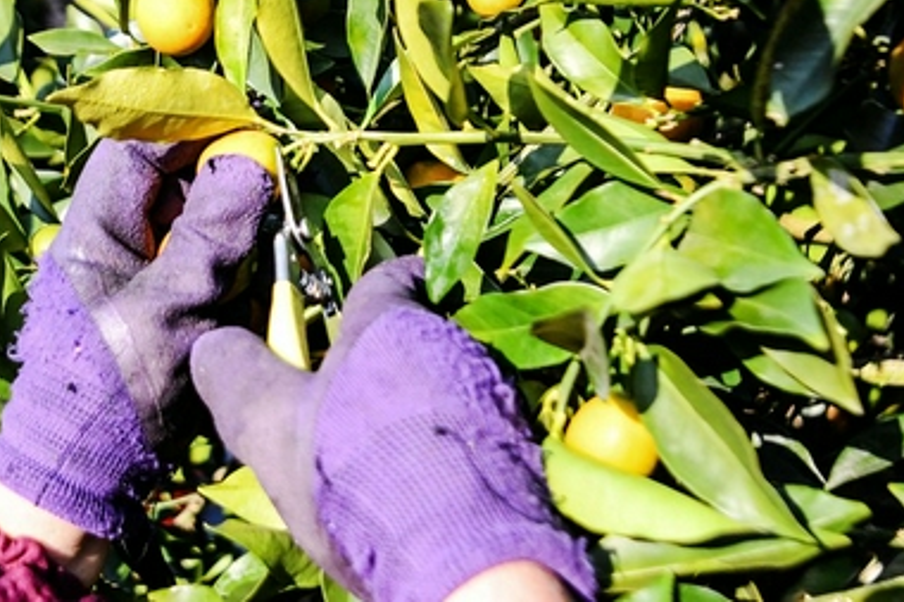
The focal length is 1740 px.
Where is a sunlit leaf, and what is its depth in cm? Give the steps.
Position in the image: (158, 103)
Endpoints: (48, 98), (253, 110)
Apparent span = sqrt((253 - 48)^2 + (110 - 98)^2) = 205 px
Physical span ≈ 8.8 cm
Distance from the camera = focal length * physical span / apparent span = 1740 * 8.8 / 205 = 74.7 cm
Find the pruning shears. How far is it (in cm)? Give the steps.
Position in the image: (293, 279)
Endpoints: (279, 153), (298, 367)
Apparent span = sqrt((298 - 279)^2 + (367 - 153)^2) = 215 px
Physical span ≈ 9.7 cm
Distance from the camera = focal length * physical span / apparent span = 1740 * 9.7 / 215 = 78.5 cm
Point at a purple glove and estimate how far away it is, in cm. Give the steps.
Position in the image: (122, 327)
Endpoints: (51, 508), (193, 146)
Apparent span = sqrt((193 - 51)^2 + (508 - 146)^2) = 389 px
Physical span ≈ 18.1 cm
Distance from the camera = focal length * physical span / apparent span = 1740 * 18.1 / 389 = 81.0 cm
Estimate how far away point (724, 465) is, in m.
0.649
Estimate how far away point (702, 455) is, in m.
0.651
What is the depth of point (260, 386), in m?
0.746
